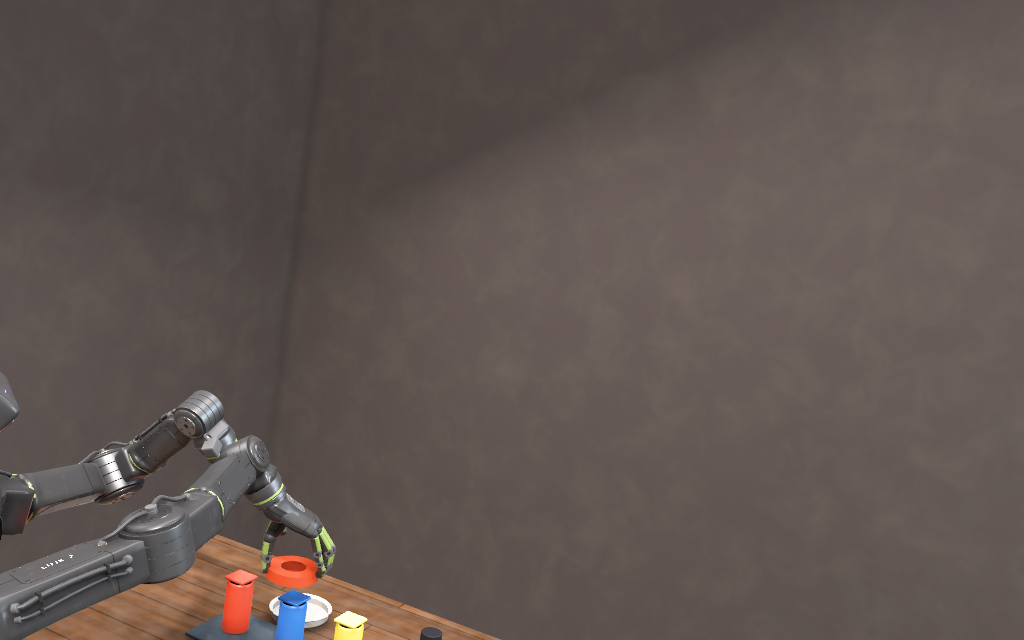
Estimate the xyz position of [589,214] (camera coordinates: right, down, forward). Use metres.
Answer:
(0.253, -0.345, 3.089)

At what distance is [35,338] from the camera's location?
262.0 centimetres

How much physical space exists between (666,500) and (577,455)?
1.076ft

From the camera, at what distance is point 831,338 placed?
280.0 cm

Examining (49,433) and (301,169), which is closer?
(49,433)

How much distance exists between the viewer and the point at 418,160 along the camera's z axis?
3.339m

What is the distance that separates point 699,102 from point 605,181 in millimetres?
382

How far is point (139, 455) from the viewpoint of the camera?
169.9 centimetres

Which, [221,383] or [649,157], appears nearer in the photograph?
[649,157]

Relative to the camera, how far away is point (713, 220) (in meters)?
2.923

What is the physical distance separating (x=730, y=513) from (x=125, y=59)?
2257 millimetres

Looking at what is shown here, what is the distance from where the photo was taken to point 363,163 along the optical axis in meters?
3.434

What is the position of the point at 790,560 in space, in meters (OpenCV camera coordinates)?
(0.851, 0.735, 2.889)

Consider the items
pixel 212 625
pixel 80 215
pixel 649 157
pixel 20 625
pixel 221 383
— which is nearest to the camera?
pixel 20 625

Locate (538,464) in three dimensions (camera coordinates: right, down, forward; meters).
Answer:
(0.090, 0.492, 3.219)

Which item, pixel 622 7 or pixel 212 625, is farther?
pixel 622 7

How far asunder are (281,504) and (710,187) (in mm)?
1819

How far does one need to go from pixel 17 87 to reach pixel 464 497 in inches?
74.27

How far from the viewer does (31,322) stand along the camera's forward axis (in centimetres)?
259.8

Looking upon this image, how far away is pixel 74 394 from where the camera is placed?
2.781 metres

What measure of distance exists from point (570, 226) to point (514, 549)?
1130mm

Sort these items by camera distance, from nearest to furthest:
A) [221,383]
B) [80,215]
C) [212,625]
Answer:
[212,625] → [80,215] → [221,383]

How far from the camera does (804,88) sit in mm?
2789
